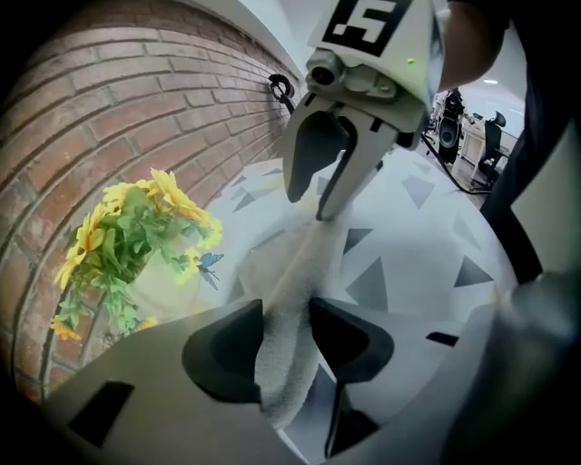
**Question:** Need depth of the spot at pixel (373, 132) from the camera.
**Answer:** About 7.6 centimetres.

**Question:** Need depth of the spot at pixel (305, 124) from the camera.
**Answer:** About 11.3 centimetres.

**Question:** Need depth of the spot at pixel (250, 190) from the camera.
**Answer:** About 33.0 centimetres.

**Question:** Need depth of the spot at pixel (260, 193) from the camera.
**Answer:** About 30.3 centimetres.

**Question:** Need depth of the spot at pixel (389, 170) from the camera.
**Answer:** About 25.8 centimetres.

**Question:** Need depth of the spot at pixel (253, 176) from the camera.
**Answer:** About 39.0 centimetres.

